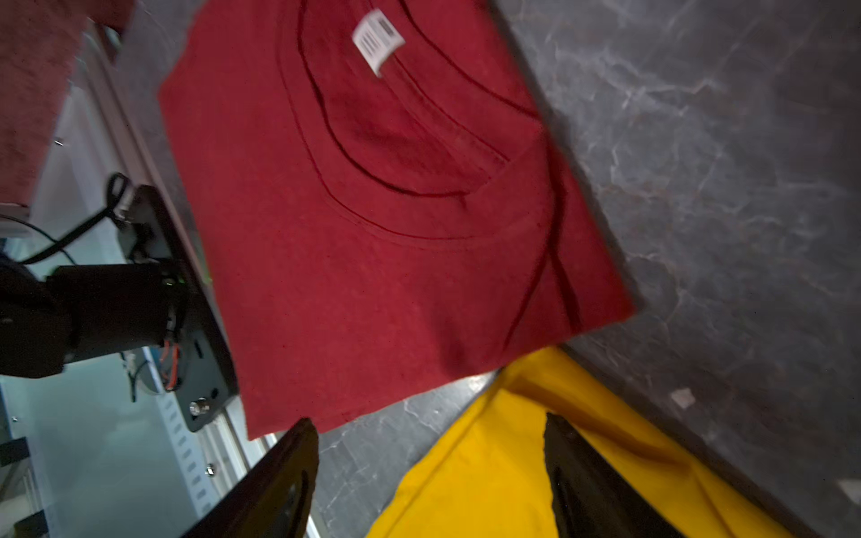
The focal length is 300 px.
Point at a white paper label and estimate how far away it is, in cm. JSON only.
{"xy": [378, 38], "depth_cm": 15.4}
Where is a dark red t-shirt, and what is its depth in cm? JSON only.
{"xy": [408, 256], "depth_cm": 15.1}
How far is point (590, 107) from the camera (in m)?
0.125
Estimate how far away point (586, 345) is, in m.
0.128
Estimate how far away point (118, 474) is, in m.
0.327
